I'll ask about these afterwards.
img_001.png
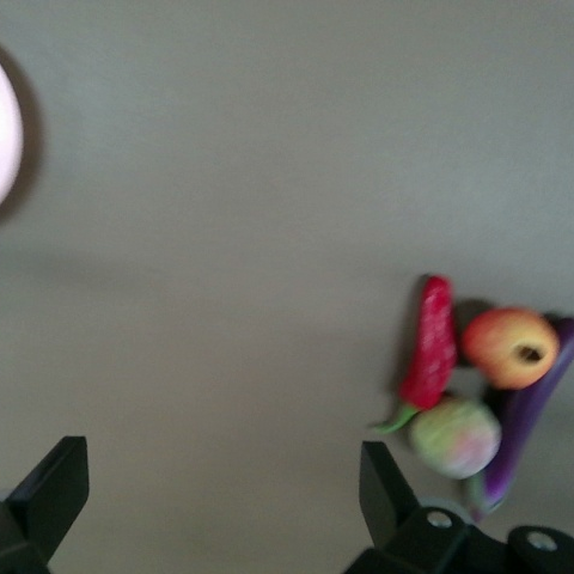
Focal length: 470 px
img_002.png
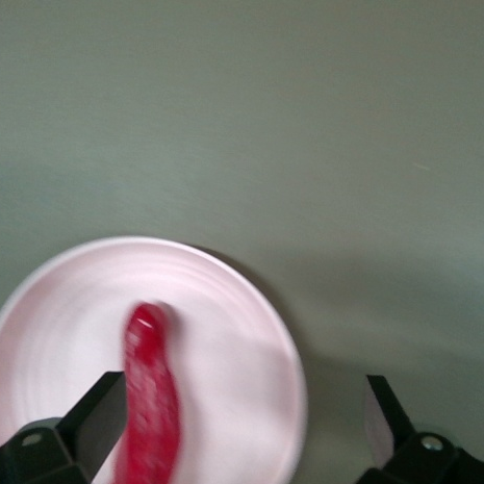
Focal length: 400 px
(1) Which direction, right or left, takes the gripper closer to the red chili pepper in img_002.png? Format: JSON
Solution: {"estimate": "left"}
